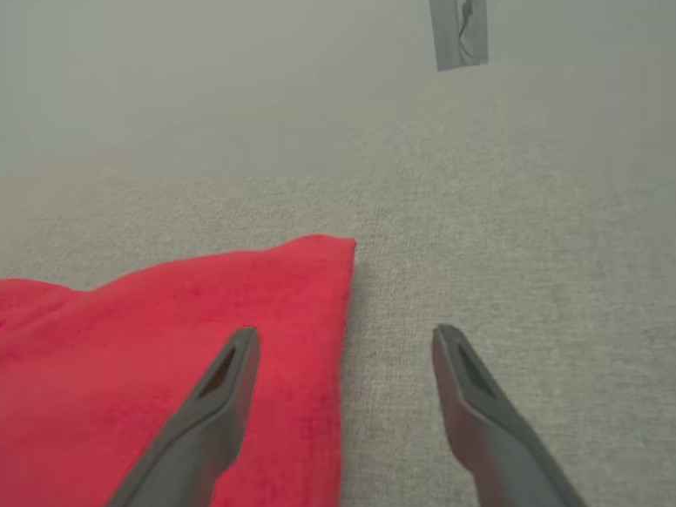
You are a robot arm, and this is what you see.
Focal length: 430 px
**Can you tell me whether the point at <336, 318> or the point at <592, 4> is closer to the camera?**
That's the point at <336, 318>.

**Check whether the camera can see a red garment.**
yes

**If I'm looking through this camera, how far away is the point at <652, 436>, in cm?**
Estimated at 10.6 cm.

